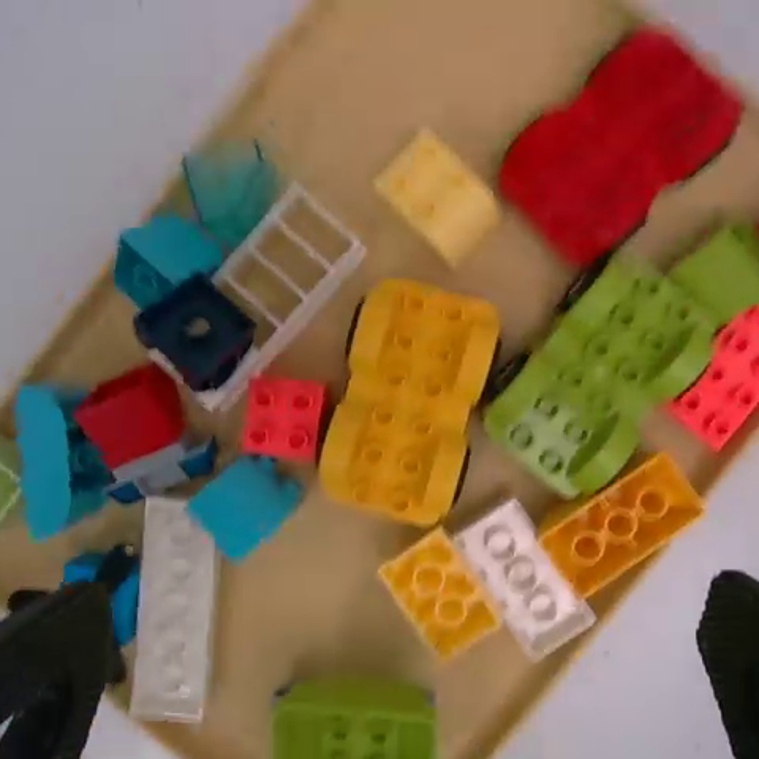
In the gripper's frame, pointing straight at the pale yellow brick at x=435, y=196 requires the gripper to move up.
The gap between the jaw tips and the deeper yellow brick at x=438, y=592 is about 0.171 m.
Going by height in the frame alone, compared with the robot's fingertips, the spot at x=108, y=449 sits higher.
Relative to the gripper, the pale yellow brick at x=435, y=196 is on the right.
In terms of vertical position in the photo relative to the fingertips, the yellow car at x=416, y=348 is further up.
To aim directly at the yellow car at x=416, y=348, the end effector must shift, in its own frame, down.
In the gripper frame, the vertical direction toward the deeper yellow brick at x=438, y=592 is down.
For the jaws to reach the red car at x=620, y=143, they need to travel 0.087 m to the right, 0.051 m up and 0.197 m forward.
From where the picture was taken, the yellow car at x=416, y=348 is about 0.255 m away.
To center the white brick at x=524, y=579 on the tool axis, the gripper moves 0.051 m to the right and 0.121 m down.
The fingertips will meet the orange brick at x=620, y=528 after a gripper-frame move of 0.089 m to the right, 0.094 m down and 0.135 m forward.
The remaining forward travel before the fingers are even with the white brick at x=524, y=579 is 0.133 m.
